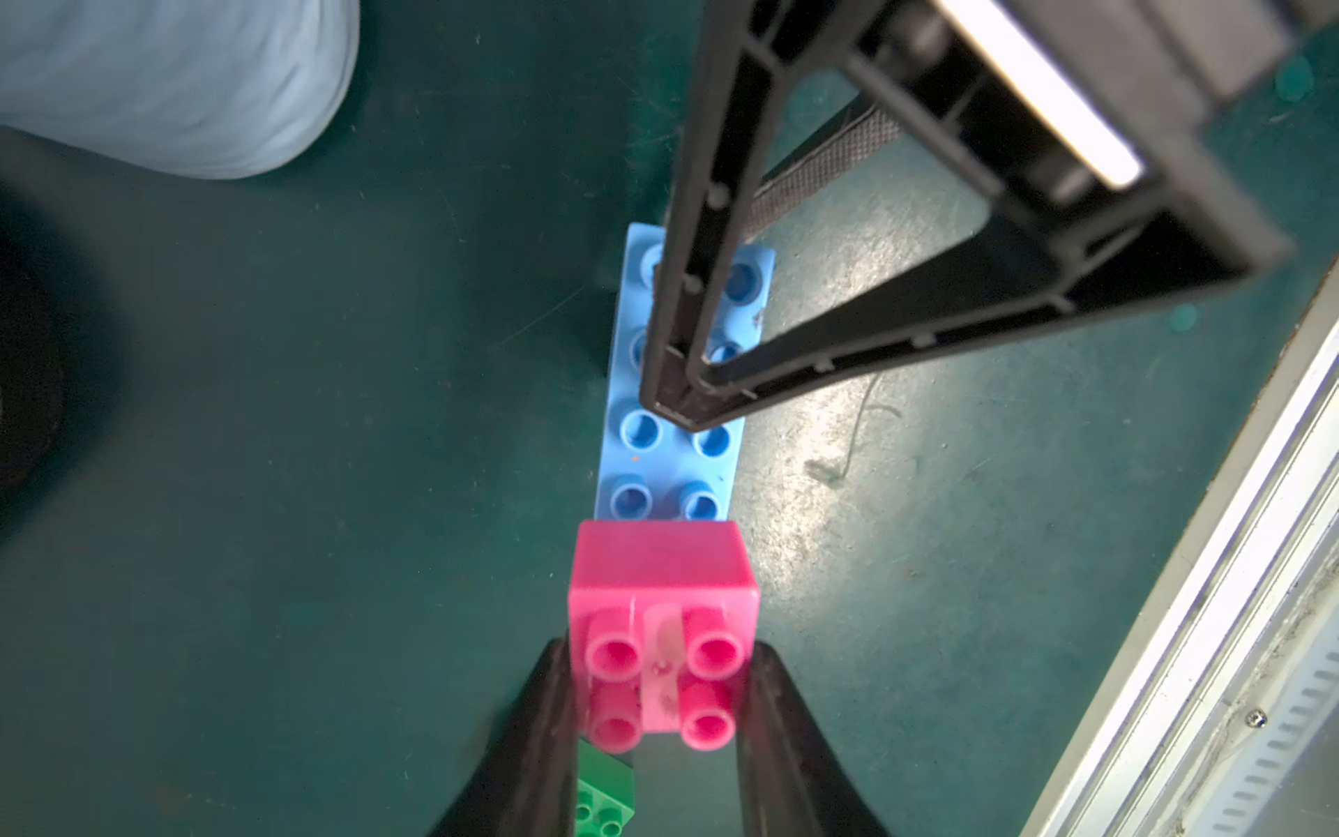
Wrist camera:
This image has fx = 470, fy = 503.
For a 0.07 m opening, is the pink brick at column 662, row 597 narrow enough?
yes
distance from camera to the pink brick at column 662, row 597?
7.5 cm
